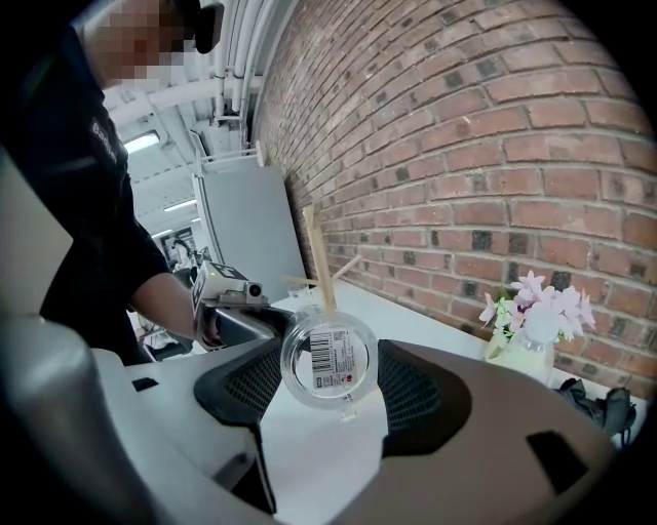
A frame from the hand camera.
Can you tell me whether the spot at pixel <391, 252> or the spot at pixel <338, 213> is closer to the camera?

spot at pixel <391, 252>

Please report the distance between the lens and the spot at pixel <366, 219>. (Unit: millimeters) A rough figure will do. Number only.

526

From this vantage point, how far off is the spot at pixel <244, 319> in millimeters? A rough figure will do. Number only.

144

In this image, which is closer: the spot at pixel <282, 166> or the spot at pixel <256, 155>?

spot at pixel <282, 166>

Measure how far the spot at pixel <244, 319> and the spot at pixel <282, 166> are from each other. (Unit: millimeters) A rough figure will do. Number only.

1255

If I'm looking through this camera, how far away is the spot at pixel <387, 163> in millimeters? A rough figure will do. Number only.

374

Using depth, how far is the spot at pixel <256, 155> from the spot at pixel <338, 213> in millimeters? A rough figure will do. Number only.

1329

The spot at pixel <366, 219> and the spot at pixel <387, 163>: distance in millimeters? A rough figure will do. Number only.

200

